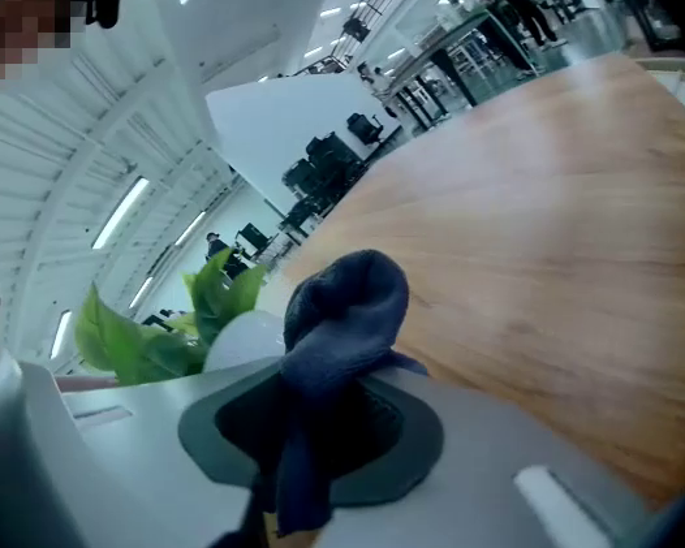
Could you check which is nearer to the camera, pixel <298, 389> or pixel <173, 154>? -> pixel <298, 389>
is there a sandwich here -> no
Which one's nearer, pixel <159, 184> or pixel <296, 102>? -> pixel <159, 184>
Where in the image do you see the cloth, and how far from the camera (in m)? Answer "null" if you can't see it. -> <343, 310>, 0.1 m
